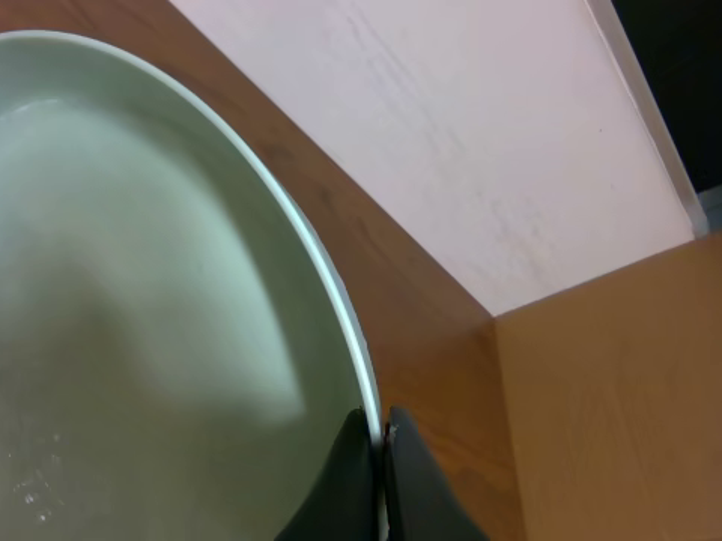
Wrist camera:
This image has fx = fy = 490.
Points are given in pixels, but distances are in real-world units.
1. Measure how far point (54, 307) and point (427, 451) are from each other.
0.116 meters
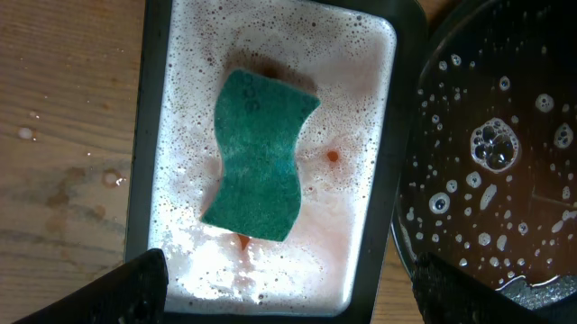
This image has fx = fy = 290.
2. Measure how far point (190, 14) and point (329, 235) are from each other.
0.204 meters
